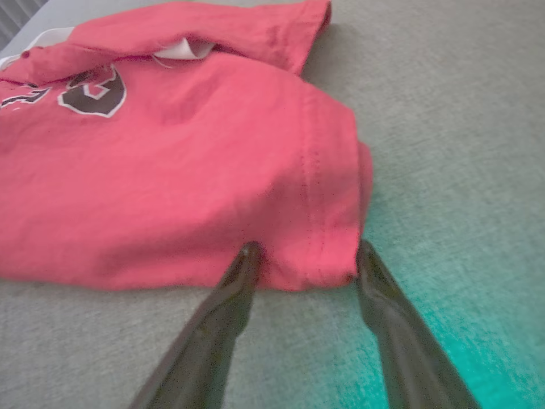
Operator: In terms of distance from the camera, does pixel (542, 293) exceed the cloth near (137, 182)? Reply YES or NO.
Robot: NO.
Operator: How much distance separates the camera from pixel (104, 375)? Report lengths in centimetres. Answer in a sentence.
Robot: The range from the camera to pixel (104, 375) is 9.8cm.
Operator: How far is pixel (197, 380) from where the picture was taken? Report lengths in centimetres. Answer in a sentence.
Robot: The depth of pixel (197, 380) is 6.0cm.
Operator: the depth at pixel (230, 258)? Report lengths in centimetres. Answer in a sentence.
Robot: The camera is separated from pixel (230, 258) by 10.6cm.
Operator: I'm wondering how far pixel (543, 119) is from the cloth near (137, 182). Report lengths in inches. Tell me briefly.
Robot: Straight-line distance, the cloth near (137, 182) to pixel (543, 119): 6.7in.
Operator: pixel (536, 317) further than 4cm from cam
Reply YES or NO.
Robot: YES.
